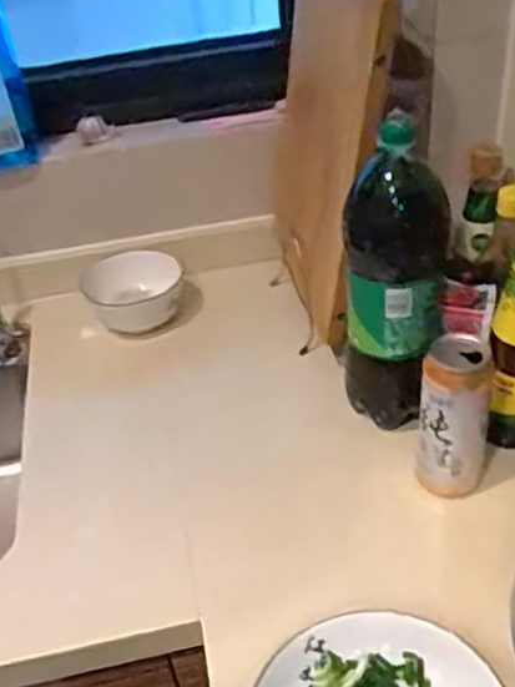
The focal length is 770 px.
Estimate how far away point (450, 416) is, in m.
0.716
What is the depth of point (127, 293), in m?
0.961
